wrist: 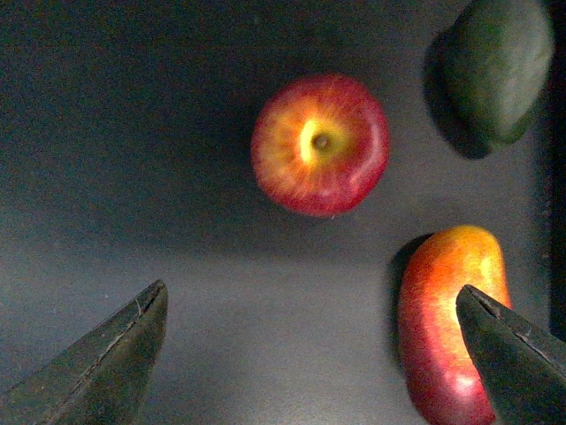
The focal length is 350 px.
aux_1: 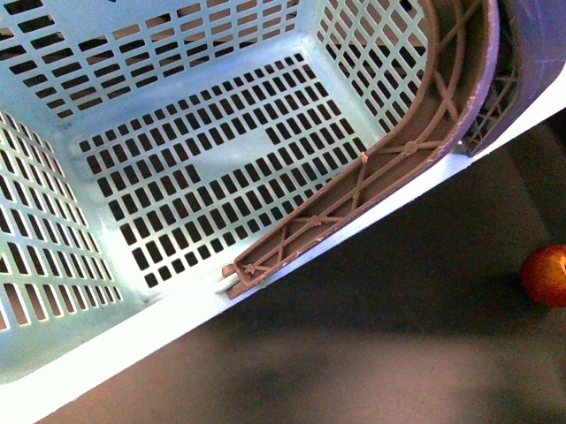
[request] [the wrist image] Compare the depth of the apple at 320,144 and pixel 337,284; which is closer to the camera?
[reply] The apple at 320,144 is in front.
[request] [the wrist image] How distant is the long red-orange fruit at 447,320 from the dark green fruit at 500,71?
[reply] About 0.148 metres.
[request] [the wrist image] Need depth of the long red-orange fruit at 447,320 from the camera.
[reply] Roughly 0.196 metres from the viewpoint.
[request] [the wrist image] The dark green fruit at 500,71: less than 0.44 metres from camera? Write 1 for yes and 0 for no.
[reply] 1
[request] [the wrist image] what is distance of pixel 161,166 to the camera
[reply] That's 0.238 metres.
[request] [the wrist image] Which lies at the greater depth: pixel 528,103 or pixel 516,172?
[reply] Farther: pixel 516,172
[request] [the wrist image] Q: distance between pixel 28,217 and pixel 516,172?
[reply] I get 0.336 metres.
